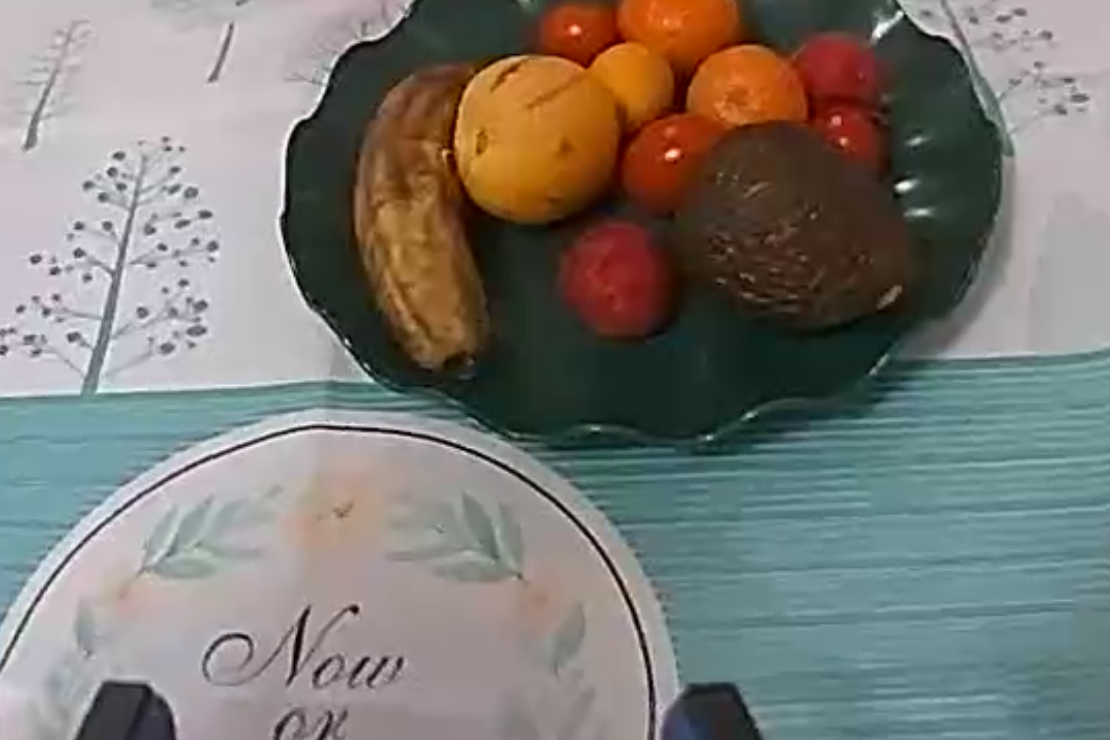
Edge to edge, how wide is the yellow fruit at 532,114?
Answer:
52 mm
How far from the yellow fruit at 532,114 is the avocado at 784,226?
Answer:
87 mm
Compare the brown banana with the avocado: which one is closer to the camera?
Answer:
The avocado
Does the avocado surpass 30 mm in width? True or false?
Answer:
True
the depth at the yellow fruit at 532,114?
Answer:
379 mm
In the actual world, the brown banana at 406,180 is how far from the dark green scalloped plate at 716,366?
Answer:
112 mm
